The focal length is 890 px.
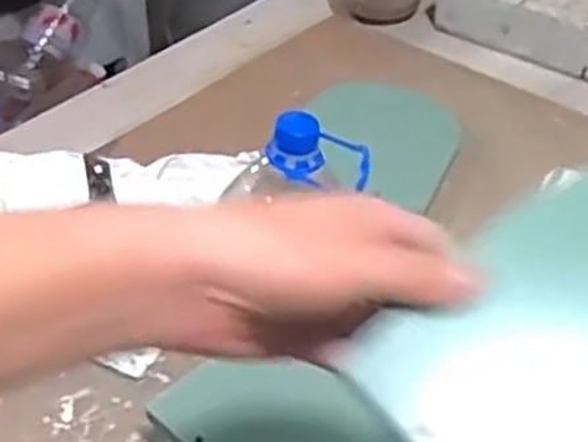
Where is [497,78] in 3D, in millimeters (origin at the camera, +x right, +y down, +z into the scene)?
(221, -155, 950)

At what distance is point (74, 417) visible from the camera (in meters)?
0.577

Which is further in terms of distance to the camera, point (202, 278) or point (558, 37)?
point (558, 37)

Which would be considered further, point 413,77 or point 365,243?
point 413,77

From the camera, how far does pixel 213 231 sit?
0.967 ft

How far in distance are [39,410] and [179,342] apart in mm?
299

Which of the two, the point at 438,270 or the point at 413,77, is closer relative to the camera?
the point at 438,270

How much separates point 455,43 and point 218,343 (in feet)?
2.372

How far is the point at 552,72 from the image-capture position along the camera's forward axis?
3.033ft

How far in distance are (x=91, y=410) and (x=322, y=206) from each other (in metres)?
0.318

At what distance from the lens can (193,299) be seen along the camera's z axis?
12.00 inches

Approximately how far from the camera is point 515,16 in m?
0.912

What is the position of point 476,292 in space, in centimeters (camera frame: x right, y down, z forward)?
(6.9, 2.7, 33.1)

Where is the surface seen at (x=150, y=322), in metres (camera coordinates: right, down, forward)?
(-0.049, 0.035, 0.306)

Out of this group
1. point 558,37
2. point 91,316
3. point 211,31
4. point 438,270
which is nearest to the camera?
point 91,316

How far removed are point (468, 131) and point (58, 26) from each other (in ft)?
3.584

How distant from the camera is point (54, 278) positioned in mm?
286

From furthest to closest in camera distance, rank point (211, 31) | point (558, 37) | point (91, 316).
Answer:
point (211, 31) → point (558, 37) → point (91, 316)

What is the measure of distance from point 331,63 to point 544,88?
0.231m

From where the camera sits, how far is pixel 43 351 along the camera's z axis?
0.979 ft

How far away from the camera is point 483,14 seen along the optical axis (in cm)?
93.5

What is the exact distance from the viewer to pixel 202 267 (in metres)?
0.297

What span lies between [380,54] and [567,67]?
0.199 m
